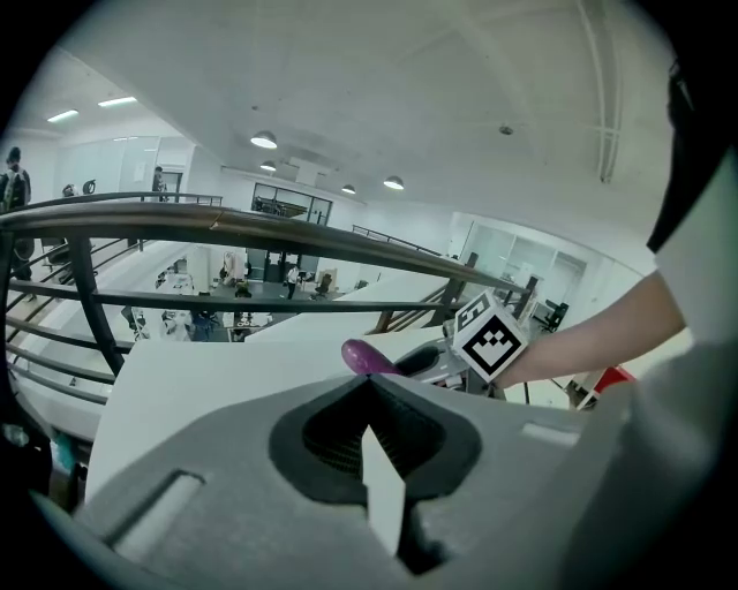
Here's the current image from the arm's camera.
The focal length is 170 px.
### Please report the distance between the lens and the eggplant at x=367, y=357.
about 25 cm

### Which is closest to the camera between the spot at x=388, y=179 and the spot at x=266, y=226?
the spot at x=266, y=226

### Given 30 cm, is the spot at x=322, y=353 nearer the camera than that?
no

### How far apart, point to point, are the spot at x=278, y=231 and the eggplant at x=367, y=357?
about 33 cm

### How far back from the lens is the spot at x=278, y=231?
about 36 cm

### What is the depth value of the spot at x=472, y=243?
about 532 cm

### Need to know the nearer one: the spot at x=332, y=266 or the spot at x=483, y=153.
the spot at x=483, y=153

